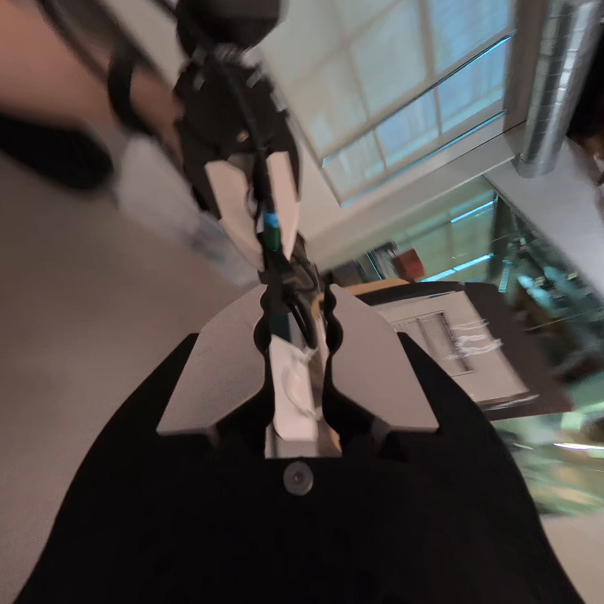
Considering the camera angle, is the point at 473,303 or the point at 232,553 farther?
the point at 473,303

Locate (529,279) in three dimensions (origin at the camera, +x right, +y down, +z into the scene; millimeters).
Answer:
(3314, -332, 3690)

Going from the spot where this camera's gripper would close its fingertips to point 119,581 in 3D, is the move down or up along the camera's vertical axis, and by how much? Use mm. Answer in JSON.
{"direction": "down", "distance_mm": 50}

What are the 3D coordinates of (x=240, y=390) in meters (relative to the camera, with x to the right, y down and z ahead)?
(-0.018, 0.025, 0.072)

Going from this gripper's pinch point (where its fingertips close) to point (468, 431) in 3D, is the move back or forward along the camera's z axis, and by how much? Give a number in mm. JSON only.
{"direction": "back", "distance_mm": 83}

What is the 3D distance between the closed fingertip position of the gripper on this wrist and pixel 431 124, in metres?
3.712

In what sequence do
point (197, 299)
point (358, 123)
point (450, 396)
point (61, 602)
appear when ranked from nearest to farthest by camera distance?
1. point (61, 602)
2. point (450, 396)
3. point (197, 299)
4. point (358, 123)

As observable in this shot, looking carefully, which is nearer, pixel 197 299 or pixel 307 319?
pixel 307 319

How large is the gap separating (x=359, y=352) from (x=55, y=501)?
30.7 cm

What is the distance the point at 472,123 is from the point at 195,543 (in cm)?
410.6

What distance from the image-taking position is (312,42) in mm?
2185

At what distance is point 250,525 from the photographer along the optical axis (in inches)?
1.74

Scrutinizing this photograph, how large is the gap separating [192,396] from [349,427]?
0.147 ft

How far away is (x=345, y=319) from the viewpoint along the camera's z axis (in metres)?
0.101

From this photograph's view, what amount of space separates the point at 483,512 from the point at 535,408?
21.71 inches

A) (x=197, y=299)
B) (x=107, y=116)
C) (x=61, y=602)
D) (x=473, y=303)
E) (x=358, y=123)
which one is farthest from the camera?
(x=358, y=123)

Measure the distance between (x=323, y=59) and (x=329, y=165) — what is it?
0.976 m

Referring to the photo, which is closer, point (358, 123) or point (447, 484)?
point (447, 484)

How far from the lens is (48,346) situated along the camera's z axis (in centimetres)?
25.2

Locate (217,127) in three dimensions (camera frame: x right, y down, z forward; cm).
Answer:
(-6.2, -12.7, 18.5)

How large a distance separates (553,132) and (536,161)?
29.5 centimetres

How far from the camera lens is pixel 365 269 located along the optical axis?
4192mm

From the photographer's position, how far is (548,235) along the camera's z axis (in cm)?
244.3

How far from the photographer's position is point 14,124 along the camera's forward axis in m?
0.282

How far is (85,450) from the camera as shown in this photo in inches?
9.69

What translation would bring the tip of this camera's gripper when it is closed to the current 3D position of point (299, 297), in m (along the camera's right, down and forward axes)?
(-0.001, 0.004, 0.070)

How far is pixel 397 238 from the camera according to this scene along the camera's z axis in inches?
169.12
